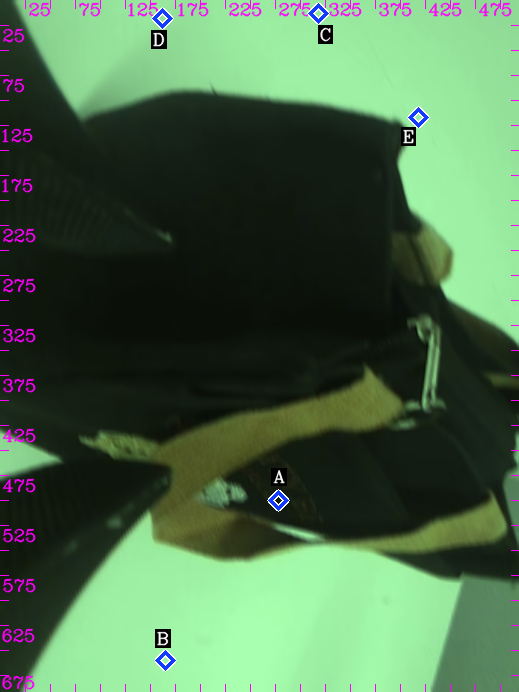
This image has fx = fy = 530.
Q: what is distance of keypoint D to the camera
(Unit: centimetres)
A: About 29 cm.
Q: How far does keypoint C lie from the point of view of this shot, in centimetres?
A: 37 cm from the camera.
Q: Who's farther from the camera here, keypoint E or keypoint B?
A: It's keypoint E.
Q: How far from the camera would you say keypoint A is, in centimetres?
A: It's about 27 cm away.
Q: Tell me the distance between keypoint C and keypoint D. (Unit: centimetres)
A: Estimated: 13 cm.
